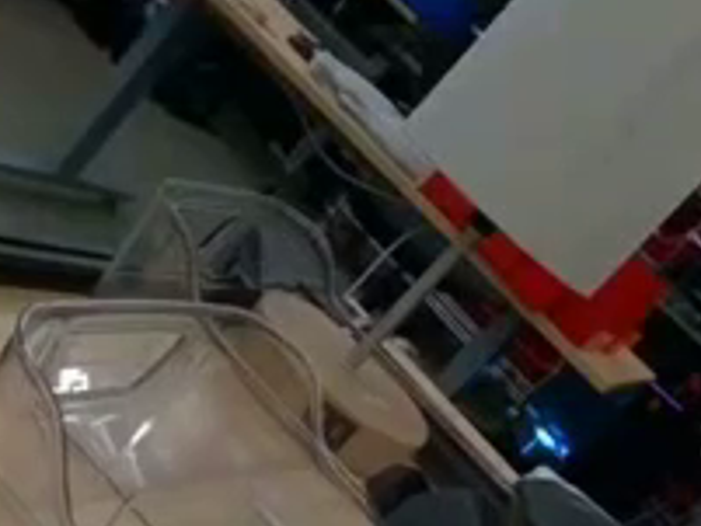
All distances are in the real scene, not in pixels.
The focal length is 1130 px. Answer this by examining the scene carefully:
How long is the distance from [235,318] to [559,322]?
5.521ft

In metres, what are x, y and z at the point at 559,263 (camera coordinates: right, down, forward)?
(0.120, 0.000, 0.642)

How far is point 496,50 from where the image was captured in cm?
64.8

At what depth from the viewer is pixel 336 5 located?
13.120ft

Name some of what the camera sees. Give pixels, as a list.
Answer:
- clear basket (99, 489)

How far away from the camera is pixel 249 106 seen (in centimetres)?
397.7

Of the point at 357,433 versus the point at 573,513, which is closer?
the point at 573,513

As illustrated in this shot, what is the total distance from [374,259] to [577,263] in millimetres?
2905

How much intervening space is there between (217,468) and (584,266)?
0.244 m

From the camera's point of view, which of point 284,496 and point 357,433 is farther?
point 357,433

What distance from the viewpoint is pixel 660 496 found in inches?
111.76

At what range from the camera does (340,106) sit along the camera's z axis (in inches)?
94.05

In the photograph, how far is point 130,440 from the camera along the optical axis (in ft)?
1.666

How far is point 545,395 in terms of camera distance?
3.248 meters

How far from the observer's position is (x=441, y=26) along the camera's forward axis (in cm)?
384.5

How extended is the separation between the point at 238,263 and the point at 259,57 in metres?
1.783

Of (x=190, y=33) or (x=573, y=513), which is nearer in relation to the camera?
(x=573, y=513)

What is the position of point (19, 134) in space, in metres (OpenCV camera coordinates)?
(-0.912, -0.353, 3.202)
